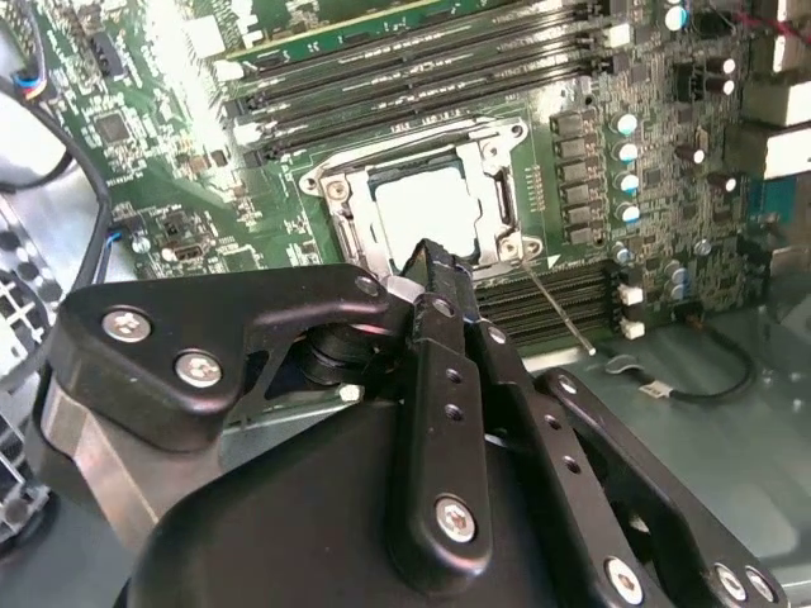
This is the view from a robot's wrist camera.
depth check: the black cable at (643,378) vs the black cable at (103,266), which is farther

black cable at (643,378)

